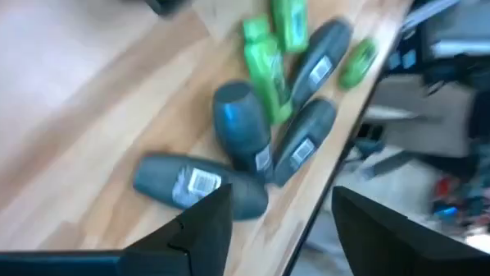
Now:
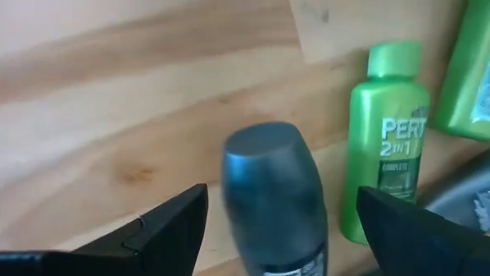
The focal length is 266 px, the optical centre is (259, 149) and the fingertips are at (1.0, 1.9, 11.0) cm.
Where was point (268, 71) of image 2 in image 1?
[200, 58]
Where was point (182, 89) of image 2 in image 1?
[161, 89]
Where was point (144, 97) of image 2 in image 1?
[144, 105]
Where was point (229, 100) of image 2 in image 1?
[188, 83]
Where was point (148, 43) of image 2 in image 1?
[131, 69]
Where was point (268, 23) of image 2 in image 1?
[189, 27]
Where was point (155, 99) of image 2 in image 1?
[150, 103]
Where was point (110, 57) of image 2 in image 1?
[114, 88]
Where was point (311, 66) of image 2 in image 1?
[219, 43]
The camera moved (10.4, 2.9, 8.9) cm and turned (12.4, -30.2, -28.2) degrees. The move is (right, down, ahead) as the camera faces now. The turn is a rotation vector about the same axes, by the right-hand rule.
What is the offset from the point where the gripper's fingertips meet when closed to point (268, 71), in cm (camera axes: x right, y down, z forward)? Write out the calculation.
In image 1: (200, 58)
Lens distortion: small
With the camera's turn undone = (200, 58) rotated by (-12.4, 30.2, 28.2) degrees = (376, 132)
Disparity in x = 376 - 268 = 108 px
Pixels from centre = 376 - 259 = 117 px
Depth = (focal length * move right - pixels from centre * move ahead) / disparity = (266 * 10.4 - 117 * 8.9) / 108 = (2766.4 - 1041.3) / 108 = 1725.1 / 108 = 16.0 cm
Right of the camera = (x - centre x) * depth / focal length = (268 - 259) * 16.0 / 266 = 0.5 cm
Down from the camera = (y - centre y) * depth / focal length = (71 - 149) * 16.0 / 266 = -4.7 cm
Offset = (right, down, depth) - fingertips = (0.5, -4.7, 16.0) - (1.0, 1.9, 11.0) = (-0.5, -6.6, 5.0) cm
If I closed now, would that point be between the fingertips? no
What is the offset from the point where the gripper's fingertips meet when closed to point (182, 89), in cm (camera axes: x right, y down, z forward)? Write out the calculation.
In image 1: (161, 89)
Lens distortion: small
With the camera's turn undone = (161, 89) rotated by (-12.4, 30.2, 28.2) degrees = (325, 144)
Disparity in x = 325 - 182 = 143 px
Pixels from centre = 325 - 259 = 66 px
Depth = (focal length * move right - pixels from centre * move ahead) / disparity = (266 * 10.4 - 66 * 8.9) / 143 = (2766.4 - 587.4) / 143 = 2179 / 143 = 15.2 cm
Right of the camera = (x - centre x) * depth / focal length = (182 - 259) * 15.2 / 266 = -4.4 cm
Down from the camera = (y - centre y) * depth / focal length = (89 - 149) * 15.2 / 266 = -3.4 cm
Offset = (right, down, depth) - fingertips = (-4.4, -3.4, 15.2) - (1.0, 1.9, 11.0) = (-5.4, -5.3, 4.2) cm
If I closed now, would that point be between the fingertips? no
